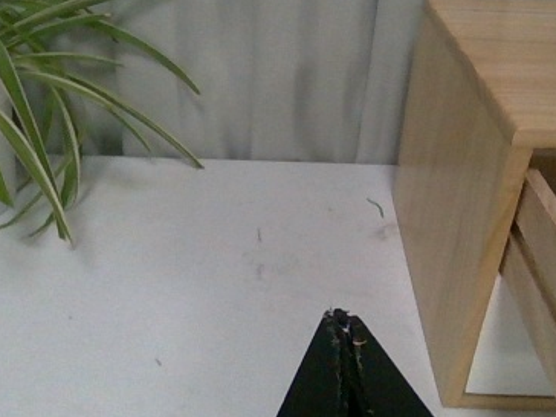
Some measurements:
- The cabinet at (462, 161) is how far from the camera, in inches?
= 15.1
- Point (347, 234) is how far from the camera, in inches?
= 22.9
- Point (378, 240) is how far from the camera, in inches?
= 22.7
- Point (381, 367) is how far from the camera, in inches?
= 3.3
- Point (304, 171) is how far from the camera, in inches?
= 26.6
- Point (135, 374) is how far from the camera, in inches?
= 17.1
